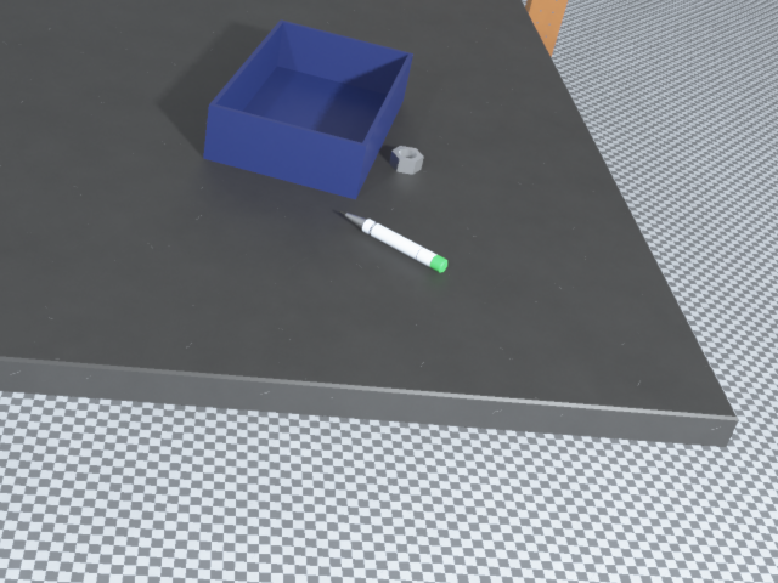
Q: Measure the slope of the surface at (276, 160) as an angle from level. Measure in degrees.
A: 90
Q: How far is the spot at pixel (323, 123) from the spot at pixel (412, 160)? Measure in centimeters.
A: 10
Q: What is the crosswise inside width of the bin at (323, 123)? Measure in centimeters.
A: 13
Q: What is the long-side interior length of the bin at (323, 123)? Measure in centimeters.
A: 21
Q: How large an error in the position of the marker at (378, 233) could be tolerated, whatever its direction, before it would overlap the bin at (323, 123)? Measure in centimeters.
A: 3
